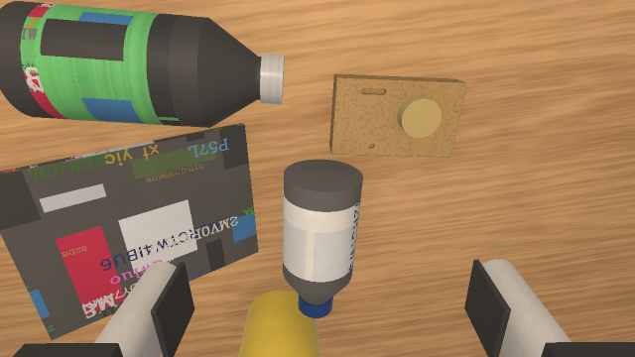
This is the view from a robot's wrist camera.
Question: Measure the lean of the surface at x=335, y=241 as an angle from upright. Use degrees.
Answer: 72 deg

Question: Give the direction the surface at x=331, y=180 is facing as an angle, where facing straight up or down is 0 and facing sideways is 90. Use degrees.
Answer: 90 deg

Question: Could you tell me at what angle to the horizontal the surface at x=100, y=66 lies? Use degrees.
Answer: 9 deg

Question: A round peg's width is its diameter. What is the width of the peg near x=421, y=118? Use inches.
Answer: 1.1 in

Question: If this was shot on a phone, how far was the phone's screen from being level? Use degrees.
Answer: 25 deg

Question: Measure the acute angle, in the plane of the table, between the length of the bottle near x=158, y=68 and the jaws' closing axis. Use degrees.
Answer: 6 deg

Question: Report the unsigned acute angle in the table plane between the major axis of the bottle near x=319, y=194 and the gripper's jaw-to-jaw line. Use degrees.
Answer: 86 deg

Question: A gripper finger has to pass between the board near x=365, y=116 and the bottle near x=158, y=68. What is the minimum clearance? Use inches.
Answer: 1.4 in

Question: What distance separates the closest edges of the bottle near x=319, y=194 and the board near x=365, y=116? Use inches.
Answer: 0.4 in

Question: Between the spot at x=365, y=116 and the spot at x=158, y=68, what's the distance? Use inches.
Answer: 5.3 in

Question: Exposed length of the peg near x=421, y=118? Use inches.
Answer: 0.4 in

